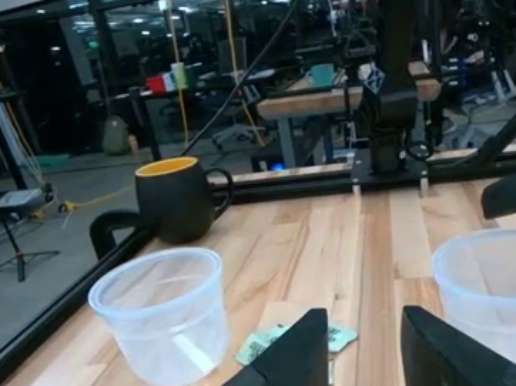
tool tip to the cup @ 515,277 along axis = 8 in
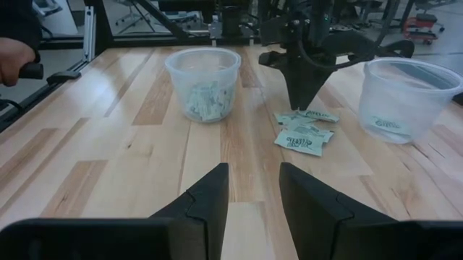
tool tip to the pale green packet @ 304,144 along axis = 7 in
